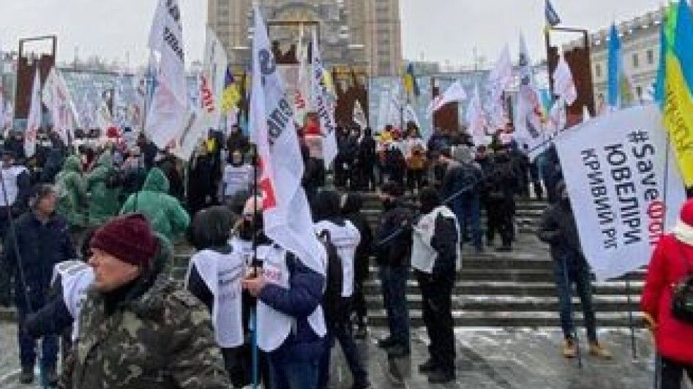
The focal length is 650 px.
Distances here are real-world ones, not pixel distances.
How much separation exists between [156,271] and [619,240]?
4.96 meters

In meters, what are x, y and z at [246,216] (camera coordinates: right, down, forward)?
(-0.80, 0.17, 4.93)

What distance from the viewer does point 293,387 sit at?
4006mm

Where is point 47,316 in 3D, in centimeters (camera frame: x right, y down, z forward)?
(-188, 77, 384)

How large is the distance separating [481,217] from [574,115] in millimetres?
3735

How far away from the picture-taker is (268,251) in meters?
4.20

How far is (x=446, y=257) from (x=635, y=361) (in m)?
2.68

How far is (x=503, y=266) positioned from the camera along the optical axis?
10947mm

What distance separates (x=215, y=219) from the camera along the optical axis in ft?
13.0

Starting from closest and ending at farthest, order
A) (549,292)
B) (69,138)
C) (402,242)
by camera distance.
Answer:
(402,242) < (549,292) < (69,138)

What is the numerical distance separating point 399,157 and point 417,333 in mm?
6312

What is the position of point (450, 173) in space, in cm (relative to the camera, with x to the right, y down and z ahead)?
(159, -33, 1074)

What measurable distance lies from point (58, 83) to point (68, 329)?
11.9 metres

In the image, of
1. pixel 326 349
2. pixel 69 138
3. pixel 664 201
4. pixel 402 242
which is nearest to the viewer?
pixel 326 349

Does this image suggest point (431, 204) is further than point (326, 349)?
Yes

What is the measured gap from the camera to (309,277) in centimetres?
406

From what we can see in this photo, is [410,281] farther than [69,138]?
No

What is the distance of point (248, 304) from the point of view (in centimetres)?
466

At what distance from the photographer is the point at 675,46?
6.34 m

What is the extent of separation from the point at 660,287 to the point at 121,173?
7.04 metres

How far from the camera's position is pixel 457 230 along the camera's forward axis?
6885 millimetres

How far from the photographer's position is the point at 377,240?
7357 mm

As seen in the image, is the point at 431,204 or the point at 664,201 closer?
the point at 664,201
